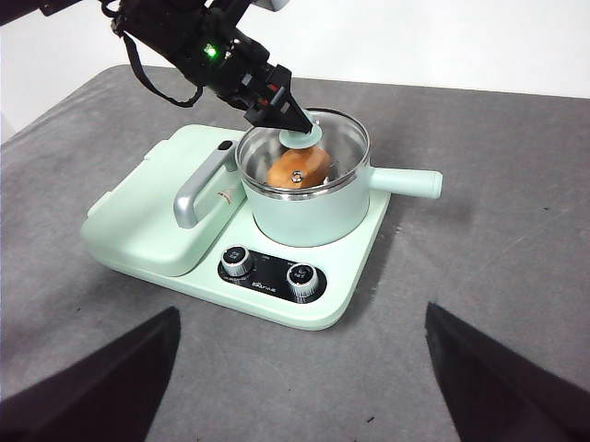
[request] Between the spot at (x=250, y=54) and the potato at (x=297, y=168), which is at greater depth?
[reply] The potato at (x=297, y=168).
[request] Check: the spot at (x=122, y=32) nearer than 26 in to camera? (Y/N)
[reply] Y.
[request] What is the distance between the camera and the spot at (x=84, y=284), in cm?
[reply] 58.0 cm.
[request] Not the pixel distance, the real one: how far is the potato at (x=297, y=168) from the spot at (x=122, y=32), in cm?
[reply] 21.3 cm.
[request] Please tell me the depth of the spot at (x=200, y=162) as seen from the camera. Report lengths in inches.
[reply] 23.3 in.
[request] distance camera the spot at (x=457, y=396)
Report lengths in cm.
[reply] 10.2 cm.
